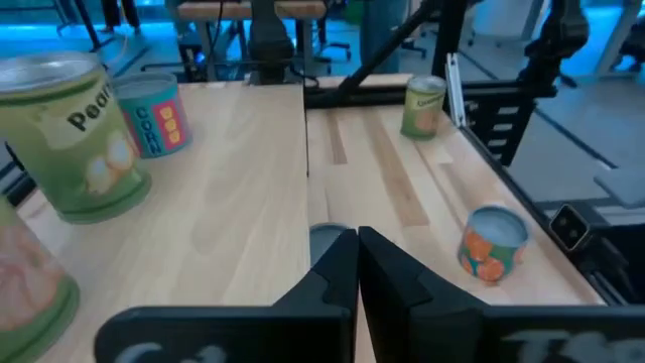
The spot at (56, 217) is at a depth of 0.233 metres.
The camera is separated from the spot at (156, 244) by 0.212 metres.
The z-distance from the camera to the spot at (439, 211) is 0.449 metres.
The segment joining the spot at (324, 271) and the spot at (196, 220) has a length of 0.181 metres.
